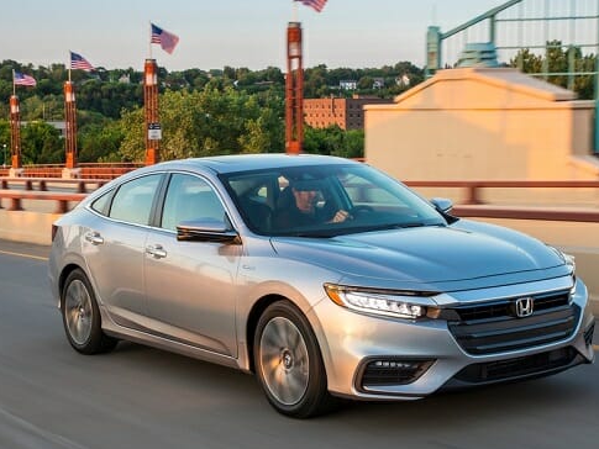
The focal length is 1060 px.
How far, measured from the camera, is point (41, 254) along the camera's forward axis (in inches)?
705

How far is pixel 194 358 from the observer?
7928 mm

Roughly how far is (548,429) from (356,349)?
3.78 ft

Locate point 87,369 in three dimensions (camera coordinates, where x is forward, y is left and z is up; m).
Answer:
(8.18, 1.63, -1.12)

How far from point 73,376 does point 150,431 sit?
1826mm

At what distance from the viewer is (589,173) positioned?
27680 mm

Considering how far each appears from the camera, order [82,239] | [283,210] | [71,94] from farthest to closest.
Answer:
[71,94] > [82,239] > [283,210]

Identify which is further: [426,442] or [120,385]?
[120,385]

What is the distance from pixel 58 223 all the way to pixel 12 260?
8141 millimetres

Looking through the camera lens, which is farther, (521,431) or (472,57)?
(472,57)

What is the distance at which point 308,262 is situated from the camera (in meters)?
6.16

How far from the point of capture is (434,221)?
717cm

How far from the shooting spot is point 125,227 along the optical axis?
8.08 m

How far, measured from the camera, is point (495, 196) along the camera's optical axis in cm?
2702

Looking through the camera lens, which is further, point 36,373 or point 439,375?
point 36,373

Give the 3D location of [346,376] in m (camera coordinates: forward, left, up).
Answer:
(5.77, -0.25, -0.83)

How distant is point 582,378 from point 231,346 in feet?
7.71

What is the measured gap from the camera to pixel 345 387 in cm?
579

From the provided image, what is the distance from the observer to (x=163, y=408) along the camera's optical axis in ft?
22.3

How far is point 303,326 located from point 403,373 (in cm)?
67

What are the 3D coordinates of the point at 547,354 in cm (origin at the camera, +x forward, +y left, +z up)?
(598, -140, -73)

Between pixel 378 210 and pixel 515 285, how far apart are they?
159 centimetres

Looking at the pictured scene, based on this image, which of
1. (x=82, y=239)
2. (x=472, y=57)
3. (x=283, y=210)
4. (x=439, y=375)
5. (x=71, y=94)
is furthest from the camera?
(x=71, y=94)
